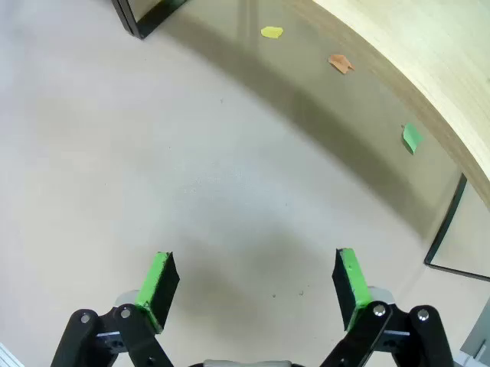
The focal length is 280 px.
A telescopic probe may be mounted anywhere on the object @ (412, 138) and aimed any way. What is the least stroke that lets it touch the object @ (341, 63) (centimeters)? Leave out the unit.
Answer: 8
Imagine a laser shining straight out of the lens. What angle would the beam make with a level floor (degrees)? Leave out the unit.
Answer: 83
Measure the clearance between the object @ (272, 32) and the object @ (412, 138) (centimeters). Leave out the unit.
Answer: 17
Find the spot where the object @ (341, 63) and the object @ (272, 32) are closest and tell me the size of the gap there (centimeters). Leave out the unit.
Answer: 6
